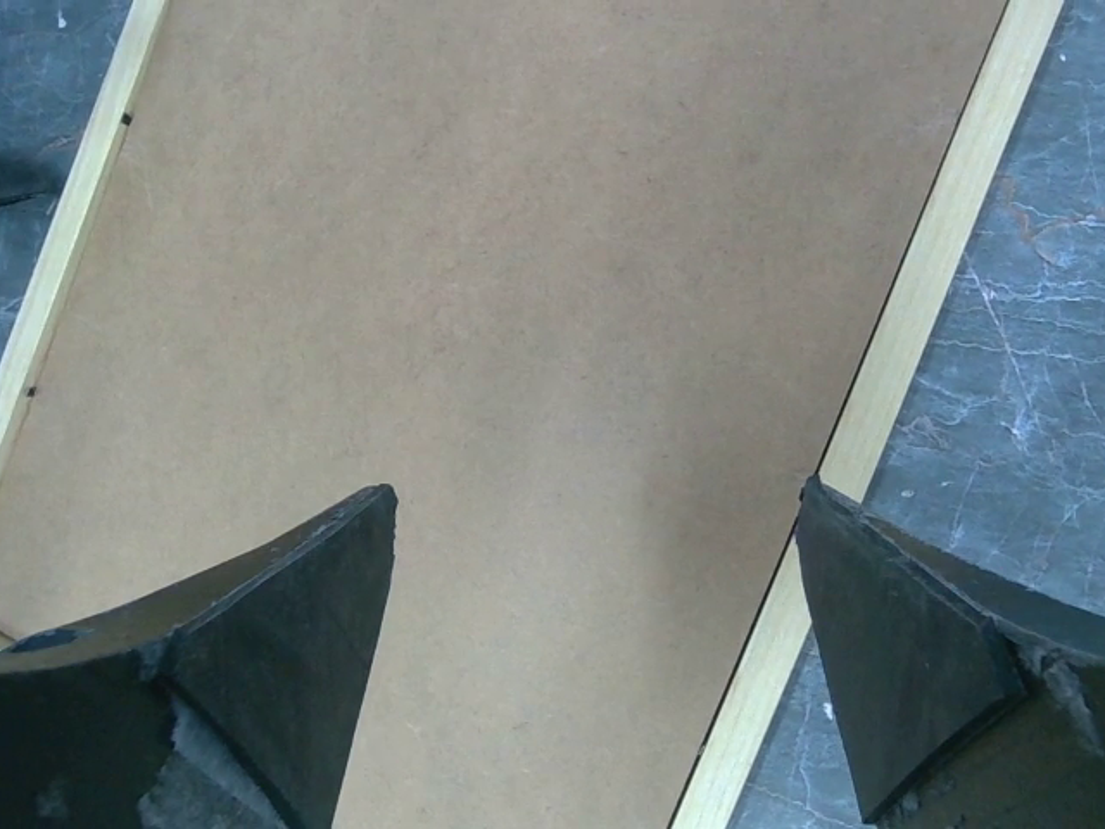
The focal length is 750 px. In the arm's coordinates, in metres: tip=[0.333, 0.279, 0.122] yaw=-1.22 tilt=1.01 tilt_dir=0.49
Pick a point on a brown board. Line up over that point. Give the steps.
Brown board: at (501, 234)
Where the gripper would land: (667, 498)
Offset right in the image ≈ -0.057 m
Offset up in the image ≈ 0.094 m
Image right, in the arm's axes = (cos(yaw), sin(yaw)) = (cos(-1.22), sin(-1.22)) = (0.344, -0.939)
Image up, in the arm's axes = (-sin(yaw), cos(yaw)) = (0.939, 0.344)
Move = offset right × image right + offset up × image up = -0.057 × (0.344, -0.939) + 0.094 × (0.939, 0.344) = (0.069, 0.086) m
Goal = tip + move = (0.333, 0.279) + (0.069, 0.086) = (0.402, 0.365) m
Length of the move = √(0.069² + 0.086²) = 0.110 m
Lined up already (within 0.02 m)? 0.110 ≥ 0.02, so no
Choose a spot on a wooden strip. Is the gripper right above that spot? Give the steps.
Wooden strip: at (1016, 56)
Where the gripper would land: (667, 498)
Offset right in the image ≈ 0.113 m
Offset up in the image ≈ 0.137 m
Image right, in the arm's axes = (cos(yaw), sin(yaw)) = (cos(-1.22), sin(-1.22)) = (0.344, -0.939)
Image up, in the arm's axes = (-sin(yaw), cos(yaw)) = (0.939, 0.344)
Move = offset right × image right + offset up × image up = 0.113 × (0.344, -0.939) + 0.137 × (0.939, 0.344) = (0.168, -0.059) m
Goal = tip + move = (0.333, 0.279) + (0.168, -0.059) = (0.501, 0.220) m
Length of the move = √(0.168² + (-0.059)²) = 0.178 m
Lined up (within 0.02 m)? 0.178 ≥ 0.02, so no
